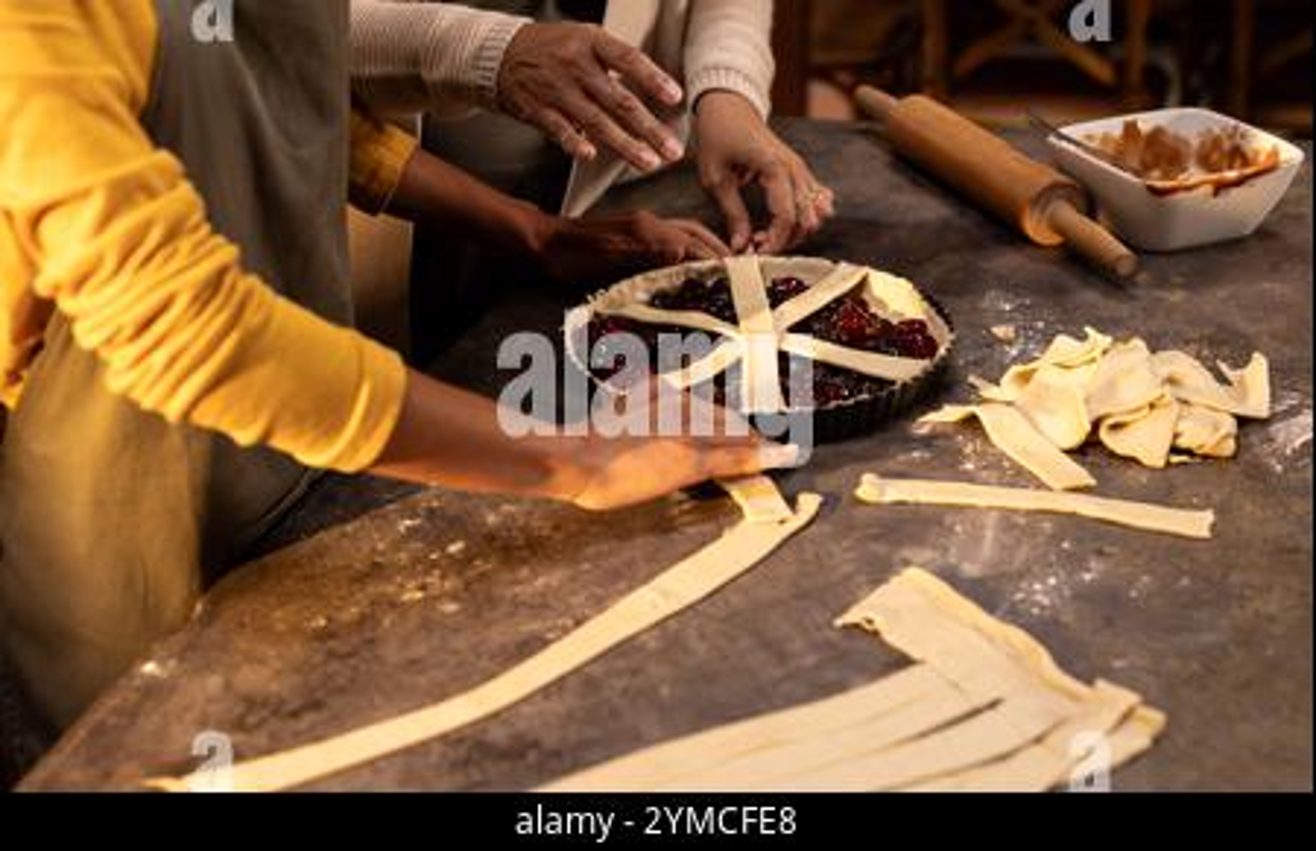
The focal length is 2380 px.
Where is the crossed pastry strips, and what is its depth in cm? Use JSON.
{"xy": [773, 328], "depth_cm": 163.2}
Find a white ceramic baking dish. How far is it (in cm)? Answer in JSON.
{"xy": [1185, 206], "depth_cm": 177.9}
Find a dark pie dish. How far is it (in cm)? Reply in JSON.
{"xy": [834, 323], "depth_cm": 164.4}
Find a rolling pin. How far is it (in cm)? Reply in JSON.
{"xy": [995, 176], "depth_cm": 187.0}
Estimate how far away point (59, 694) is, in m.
1.48
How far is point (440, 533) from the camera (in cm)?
148.6
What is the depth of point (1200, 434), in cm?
152.2
